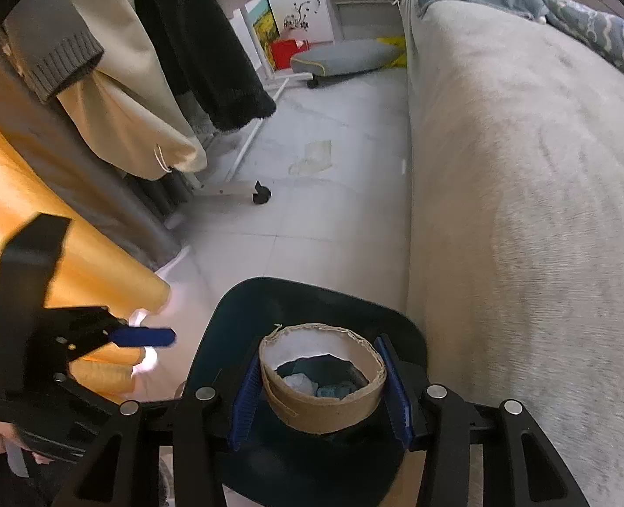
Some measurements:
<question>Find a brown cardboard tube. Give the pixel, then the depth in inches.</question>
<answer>321,408, 3 inches</answer>
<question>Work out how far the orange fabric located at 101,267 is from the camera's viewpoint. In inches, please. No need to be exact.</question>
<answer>about 17 inches</answer>
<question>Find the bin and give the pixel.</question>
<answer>242,309</answer>
